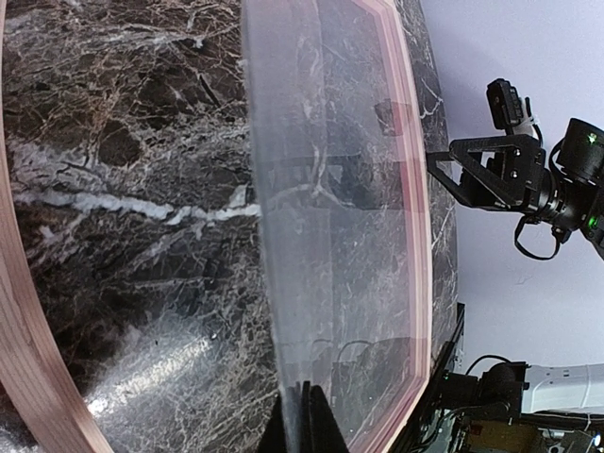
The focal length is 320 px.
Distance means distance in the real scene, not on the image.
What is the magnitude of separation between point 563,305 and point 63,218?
0.73 m

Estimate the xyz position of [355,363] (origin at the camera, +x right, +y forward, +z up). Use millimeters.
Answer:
(47, 230, -104)

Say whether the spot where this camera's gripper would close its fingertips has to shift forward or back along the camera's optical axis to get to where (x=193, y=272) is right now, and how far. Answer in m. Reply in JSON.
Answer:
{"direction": "forward", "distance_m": 0.034}

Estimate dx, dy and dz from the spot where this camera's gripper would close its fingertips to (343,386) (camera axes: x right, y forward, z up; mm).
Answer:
(35, 126, -63)

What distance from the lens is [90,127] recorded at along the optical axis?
0.09m

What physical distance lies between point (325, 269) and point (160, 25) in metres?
0.16

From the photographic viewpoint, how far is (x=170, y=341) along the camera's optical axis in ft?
0.38

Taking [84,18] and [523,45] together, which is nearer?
[84,18]

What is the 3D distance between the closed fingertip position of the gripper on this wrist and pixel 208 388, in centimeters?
5.8

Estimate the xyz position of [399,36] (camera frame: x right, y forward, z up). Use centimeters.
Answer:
(11.0, 28.5, 20.0)

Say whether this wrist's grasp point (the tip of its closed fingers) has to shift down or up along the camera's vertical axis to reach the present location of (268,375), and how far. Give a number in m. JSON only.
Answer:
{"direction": "down", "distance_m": 0.024}

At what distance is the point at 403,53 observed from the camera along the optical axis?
29.2 centimetres

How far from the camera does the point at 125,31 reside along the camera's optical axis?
0.315 feet

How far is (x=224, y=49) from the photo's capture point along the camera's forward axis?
13.3 cm

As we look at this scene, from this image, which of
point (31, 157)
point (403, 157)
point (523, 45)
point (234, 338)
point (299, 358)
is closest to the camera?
point (31, 157)

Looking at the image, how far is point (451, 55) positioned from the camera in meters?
0.48

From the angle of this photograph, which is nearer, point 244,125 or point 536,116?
point 244,125

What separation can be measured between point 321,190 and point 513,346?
2.109 ft

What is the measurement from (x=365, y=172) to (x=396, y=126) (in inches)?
3.22

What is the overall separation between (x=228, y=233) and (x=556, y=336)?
2.302ft

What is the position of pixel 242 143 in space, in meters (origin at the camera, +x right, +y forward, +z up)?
(-0.024, 0.145, 0.039)

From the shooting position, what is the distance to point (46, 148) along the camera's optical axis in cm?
8.0

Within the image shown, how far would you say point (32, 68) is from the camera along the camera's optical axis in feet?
0.24

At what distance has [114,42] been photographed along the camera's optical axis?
0.307 feet

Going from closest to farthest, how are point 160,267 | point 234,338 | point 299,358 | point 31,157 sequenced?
point 31,157 < point 160,267 < point 234,338 < point 299,358

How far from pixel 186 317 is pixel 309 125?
0.413ft

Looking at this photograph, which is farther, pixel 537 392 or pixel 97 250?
pixel 537 392
